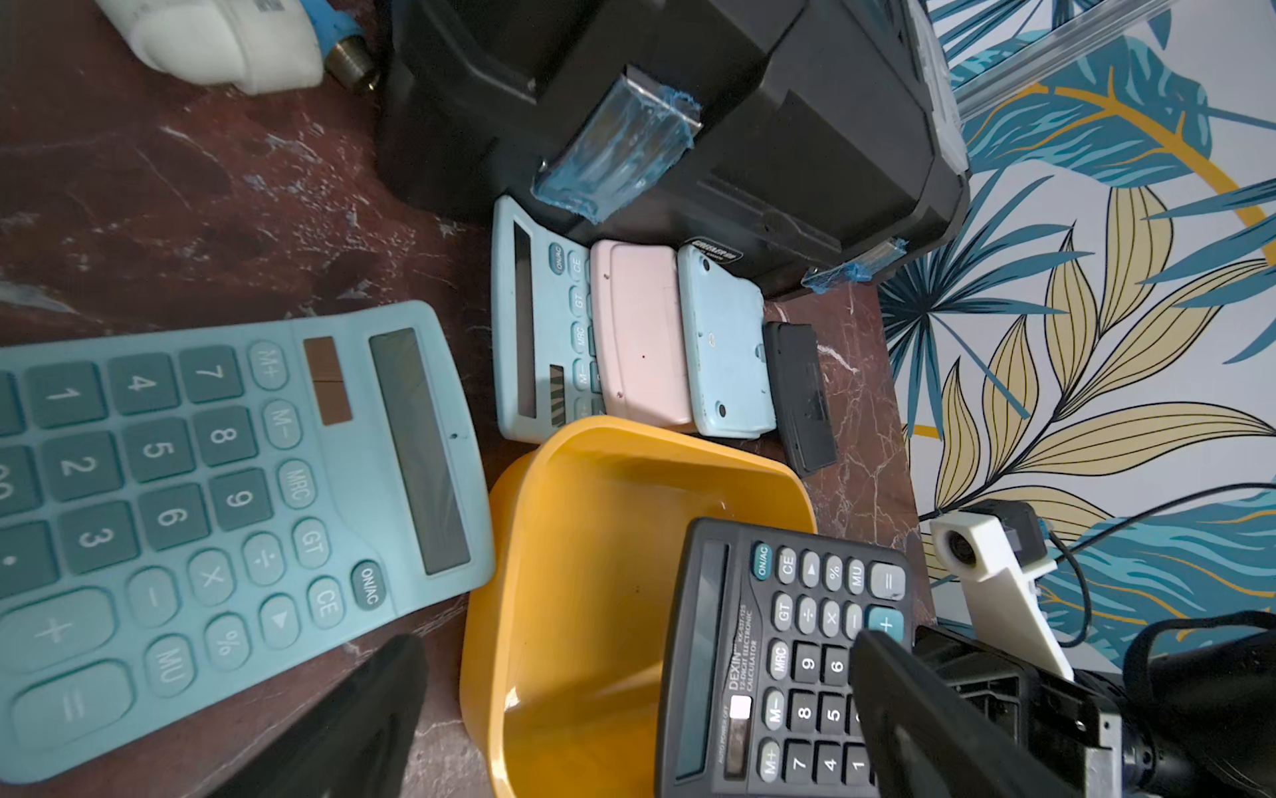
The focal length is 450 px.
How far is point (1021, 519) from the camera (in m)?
0.254
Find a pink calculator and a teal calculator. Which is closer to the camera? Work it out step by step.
Pink calculator: at (640, 347), depth ≈ 28.4 cm
Teal calculator: at (246, 486), depth ≈ 16.0 cm
Compare the depths: 16.0 < 28.4
Closer: teal calculator
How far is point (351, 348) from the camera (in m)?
0.186
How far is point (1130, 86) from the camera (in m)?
0.562
